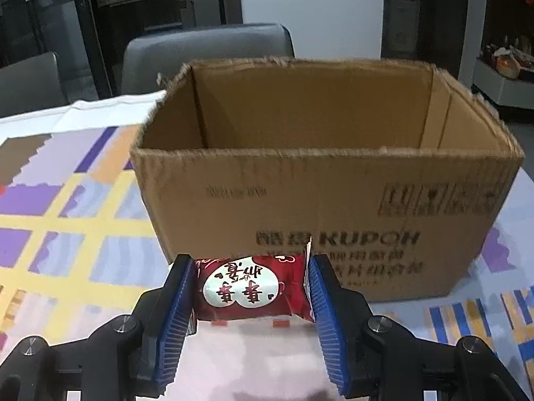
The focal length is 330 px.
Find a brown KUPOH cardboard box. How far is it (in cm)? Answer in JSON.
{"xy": [370, 158], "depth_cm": 15.0}
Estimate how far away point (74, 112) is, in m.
0.617
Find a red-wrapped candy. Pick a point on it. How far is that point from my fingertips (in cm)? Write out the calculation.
Where the fingertips would meet: pixel (250, 265), depth ≈ 13.1 cm
Red-wrapped candy: pixel (256, 285), depth ≈ 11.0 cm
Forward = object depth − fingertip depth = 11.0 − 13.1 = -2.1 cm
Right of the fingertips ≈ 0.2 cm
Down from the fingertips ≈ 0.2 cm
Straight-line distance = √(forward² + right² + down²) = √((-2.1)² + 0.2² + 0.2²) = 2.1 cm
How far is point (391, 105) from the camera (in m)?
0.277
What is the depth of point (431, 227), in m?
0.176
